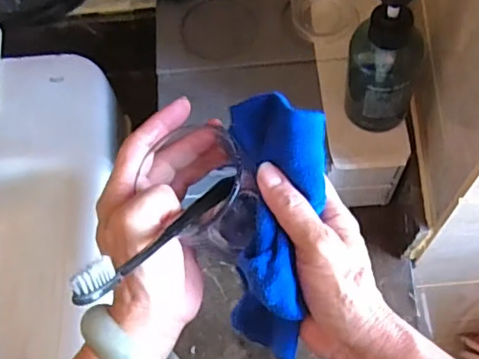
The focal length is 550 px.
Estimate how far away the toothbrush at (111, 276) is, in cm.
31.0
